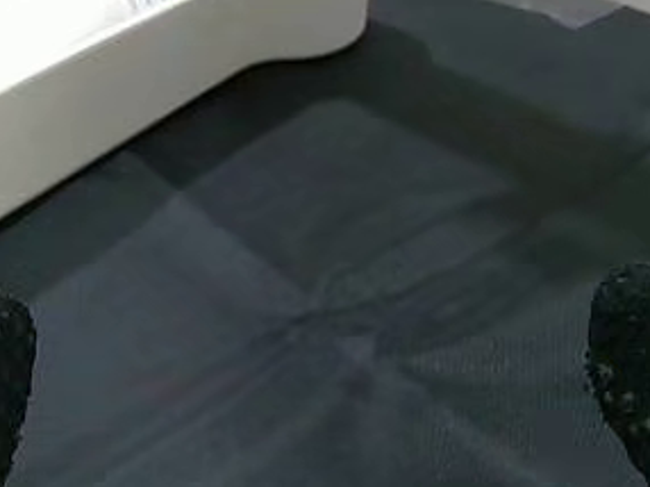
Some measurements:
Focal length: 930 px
estimated depth of the surface at <260, 335> (centimetres) ... 24.0
the surface at <260, 410> z distance from camera (centimetres) ... 21.9
the surface at <153, 128> z distance from camera (centimetres) ... 31.7
distance camera to the surface at <485, 476> (centimetres) ... 20.7
